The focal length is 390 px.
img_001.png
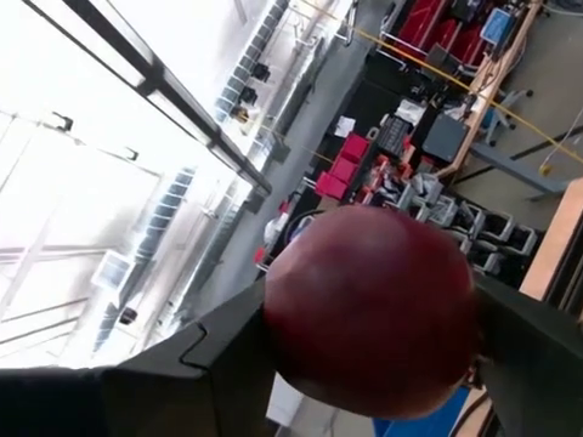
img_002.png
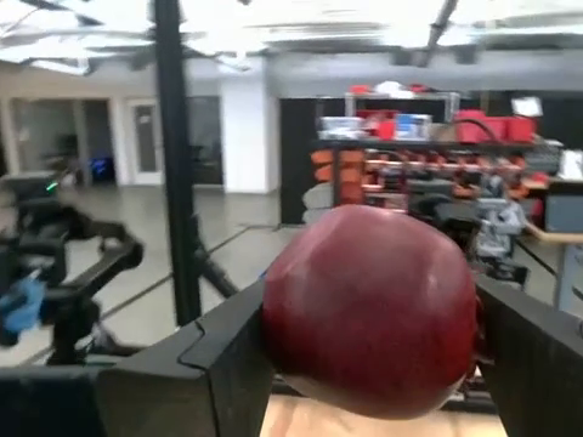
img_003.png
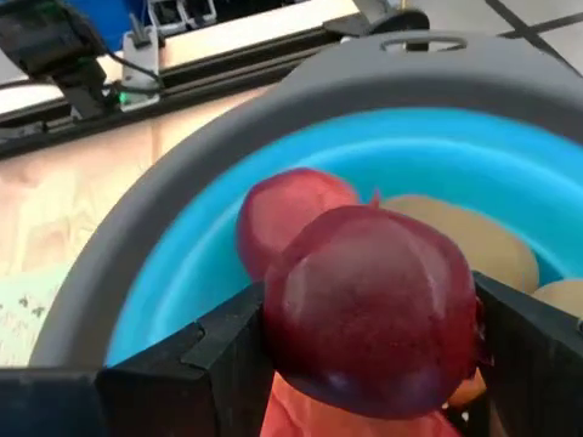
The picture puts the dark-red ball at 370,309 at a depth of 0.08 meters.
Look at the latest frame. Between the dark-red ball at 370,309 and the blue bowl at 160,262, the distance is 0.08 meters.
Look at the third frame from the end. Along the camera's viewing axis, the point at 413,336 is 0.07 meters out.
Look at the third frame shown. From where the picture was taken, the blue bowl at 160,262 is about 0.13 meters away.
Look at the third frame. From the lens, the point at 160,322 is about 0.13 meters away.
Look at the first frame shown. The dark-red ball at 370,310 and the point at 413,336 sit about 0.01 meters from each other.
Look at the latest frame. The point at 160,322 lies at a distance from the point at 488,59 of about 0.15 meters.
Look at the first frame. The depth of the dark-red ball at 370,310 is 0.07 meters.
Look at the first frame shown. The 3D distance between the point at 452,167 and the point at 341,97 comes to 3.20 meters.
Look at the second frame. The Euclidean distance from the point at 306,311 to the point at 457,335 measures 0.03 meters.
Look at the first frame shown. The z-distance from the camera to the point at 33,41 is 2.50 meters.
